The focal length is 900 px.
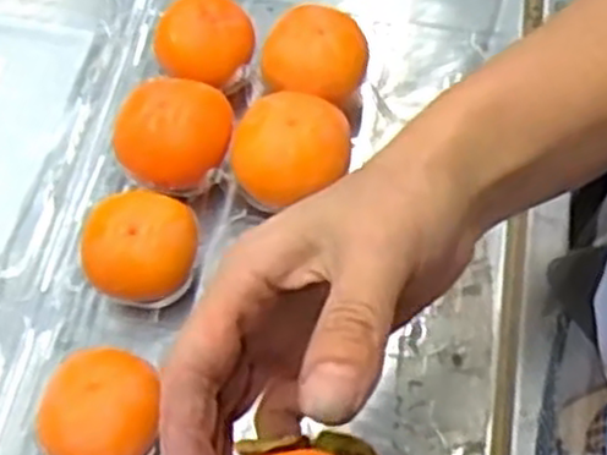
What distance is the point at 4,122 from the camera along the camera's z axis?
50.4 cm

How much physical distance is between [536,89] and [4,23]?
0.345 metres

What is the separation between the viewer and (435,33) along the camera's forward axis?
51.9cm

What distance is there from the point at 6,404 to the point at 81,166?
0.134 meters

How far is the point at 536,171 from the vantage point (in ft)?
1.051

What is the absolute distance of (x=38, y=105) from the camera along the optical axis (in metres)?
0.508

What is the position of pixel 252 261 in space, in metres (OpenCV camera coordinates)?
(-0.016, 0.010, 0.277)

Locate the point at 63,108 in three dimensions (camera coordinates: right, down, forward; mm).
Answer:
(-138, -68, 505)

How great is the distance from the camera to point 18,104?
1.673ft

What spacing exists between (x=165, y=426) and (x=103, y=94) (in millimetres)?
288

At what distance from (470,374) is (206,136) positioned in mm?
173

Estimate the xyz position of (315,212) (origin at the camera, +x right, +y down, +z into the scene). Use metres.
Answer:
(0.003, -0.005, 0.281)

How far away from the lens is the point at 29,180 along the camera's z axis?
1.590ft

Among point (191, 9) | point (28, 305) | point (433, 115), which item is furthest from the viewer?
point (191, 9)

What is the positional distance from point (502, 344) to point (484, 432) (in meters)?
0.043

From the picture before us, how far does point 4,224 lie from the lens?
1.551 ft

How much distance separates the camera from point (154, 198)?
43.2 cm

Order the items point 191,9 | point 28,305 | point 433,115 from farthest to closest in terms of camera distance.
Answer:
1. point 191,9
2. point 28,305
3. point 433,115

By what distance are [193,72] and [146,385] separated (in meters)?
0.184

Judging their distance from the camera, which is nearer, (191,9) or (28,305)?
(28,305)

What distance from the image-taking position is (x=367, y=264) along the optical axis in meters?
0.254

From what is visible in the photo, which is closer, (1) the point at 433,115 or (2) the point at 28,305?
(1) the point at 433,115
